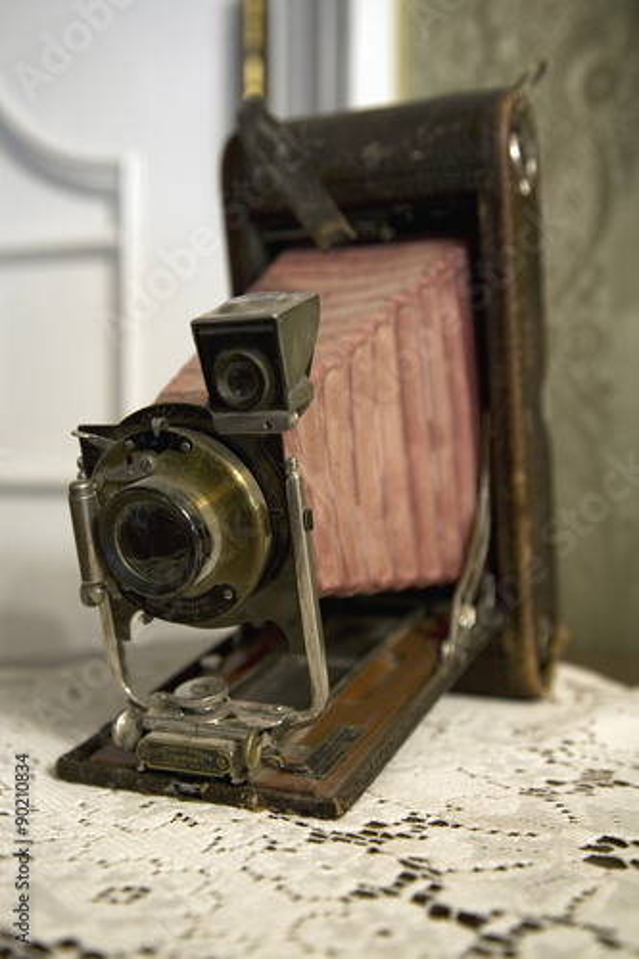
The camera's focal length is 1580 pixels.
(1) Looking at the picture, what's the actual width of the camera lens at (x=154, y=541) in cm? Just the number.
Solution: 3.4
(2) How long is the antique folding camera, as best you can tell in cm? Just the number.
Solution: 25.4
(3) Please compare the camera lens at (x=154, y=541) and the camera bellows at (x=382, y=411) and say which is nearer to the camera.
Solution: camera lens
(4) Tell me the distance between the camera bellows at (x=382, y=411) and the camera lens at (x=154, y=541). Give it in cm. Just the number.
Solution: 12.0
